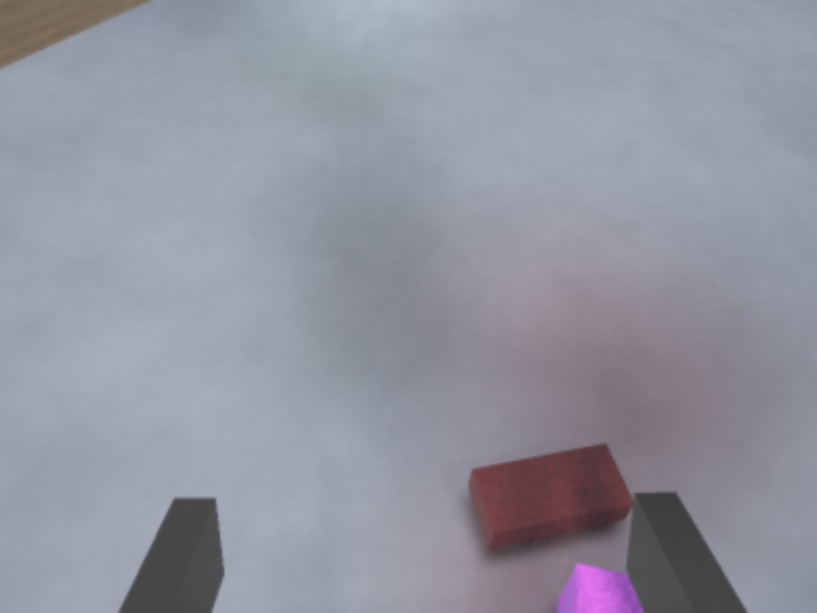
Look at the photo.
Input: how far is the block at pixel (x=549, y=495) off the gripper centerline, left or right, in centimeters? Return JSON. Use signs: + is left.
Output: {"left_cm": -5.5}
Input: Determine whether pixel (x=31, y=397) is within 50 cm of the end-effector fingertips. Return JSON.
Output: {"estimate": true}
Input: How far must the jaws travel forward to reach the level of the block at pixel (x=549, y=495), in centimeters? Return JSON.
Output: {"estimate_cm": 14.5}
Input: Camera-to-pixel (x=665, y=417) range, in centimeters? Return JSON.
Output: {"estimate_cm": 35.6}
Input: Is pixel (x=777, y=193) at a distance of less than 100 cm from the tips of the gripper fingers? Return JSON.
Output: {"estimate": true}
Input: Please say whether pixel (x=665, y=417) lies to the right of the robot's hand. Return JSON.
Output: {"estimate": true}
